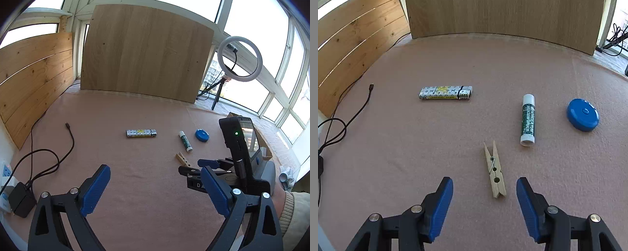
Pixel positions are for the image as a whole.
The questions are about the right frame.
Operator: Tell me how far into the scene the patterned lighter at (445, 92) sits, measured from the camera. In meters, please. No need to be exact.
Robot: about 0.21 m
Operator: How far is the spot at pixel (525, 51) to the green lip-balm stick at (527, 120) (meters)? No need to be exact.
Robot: about 0.19 m
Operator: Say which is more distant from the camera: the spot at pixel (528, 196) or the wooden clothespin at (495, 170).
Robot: the wooden clothespin at (495, 170)
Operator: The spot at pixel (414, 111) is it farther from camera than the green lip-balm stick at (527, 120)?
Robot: yep
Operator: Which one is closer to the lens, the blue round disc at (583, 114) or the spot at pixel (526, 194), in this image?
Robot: the spot at pixel (526, 194)
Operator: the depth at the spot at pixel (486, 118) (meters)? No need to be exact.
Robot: about 0.19 m
